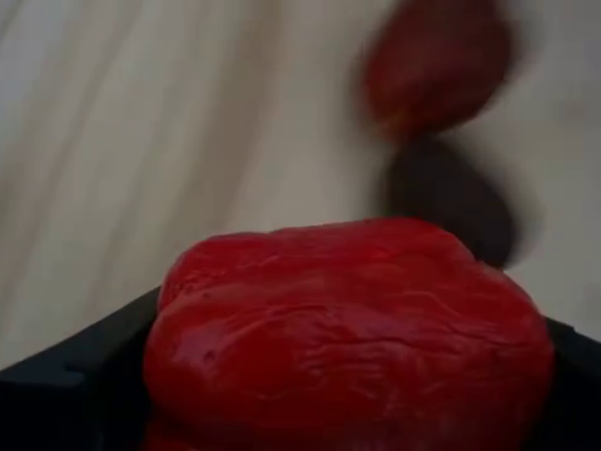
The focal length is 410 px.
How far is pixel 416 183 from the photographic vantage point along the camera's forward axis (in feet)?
0.65

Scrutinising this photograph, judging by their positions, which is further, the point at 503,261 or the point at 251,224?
the point at 251,224

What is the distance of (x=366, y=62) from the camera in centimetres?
21.4

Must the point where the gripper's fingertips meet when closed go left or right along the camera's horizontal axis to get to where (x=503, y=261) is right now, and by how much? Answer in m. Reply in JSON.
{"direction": "right", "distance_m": 0.090}

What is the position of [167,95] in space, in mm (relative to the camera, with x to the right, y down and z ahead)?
(-76, -74, 229)

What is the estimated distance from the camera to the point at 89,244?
0.649ft

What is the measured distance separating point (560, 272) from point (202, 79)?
0.802 feet

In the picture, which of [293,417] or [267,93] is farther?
[267,93]

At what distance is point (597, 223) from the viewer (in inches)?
10.46

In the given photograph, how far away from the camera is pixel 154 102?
0.23 m

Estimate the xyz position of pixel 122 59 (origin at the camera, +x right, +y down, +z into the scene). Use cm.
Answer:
(-10.3, -9.6, 22.9)

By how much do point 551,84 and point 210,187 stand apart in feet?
0.82

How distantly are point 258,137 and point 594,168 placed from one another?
0.743ft

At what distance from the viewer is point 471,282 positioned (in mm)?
70

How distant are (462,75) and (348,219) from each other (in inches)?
3.60

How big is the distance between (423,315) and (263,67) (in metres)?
0.22

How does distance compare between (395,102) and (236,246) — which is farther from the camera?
(395,102)

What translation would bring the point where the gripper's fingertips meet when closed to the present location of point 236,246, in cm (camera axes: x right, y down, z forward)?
(-1.9, -1.6, -3.2)

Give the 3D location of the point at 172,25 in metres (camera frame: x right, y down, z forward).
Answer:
(-0.078, -0.121, 0.242)

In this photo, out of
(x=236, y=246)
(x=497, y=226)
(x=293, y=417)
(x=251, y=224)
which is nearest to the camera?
(x=293, y=417)

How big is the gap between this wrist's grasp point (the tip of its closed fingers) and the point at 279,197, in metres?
0.12

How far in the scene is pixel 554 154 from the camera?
0.27 m

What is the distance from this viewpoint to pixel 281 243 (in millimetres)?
78

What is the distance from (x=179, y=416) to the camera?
0.196 ft

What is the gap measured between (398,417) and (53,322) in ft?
0.60

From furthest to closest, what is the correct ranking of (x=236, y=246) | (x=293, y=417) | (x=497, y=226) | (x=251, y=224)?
1. (x=251, y=224)
2. (x=497, y=226)
3. (x=236, y=246)
4. (x=293, y=417)

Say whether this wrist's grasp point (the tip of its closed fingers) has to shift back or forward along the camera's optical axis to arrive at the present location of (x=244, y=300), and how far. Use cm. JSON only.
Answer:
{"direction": "back", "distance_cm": 4.6}
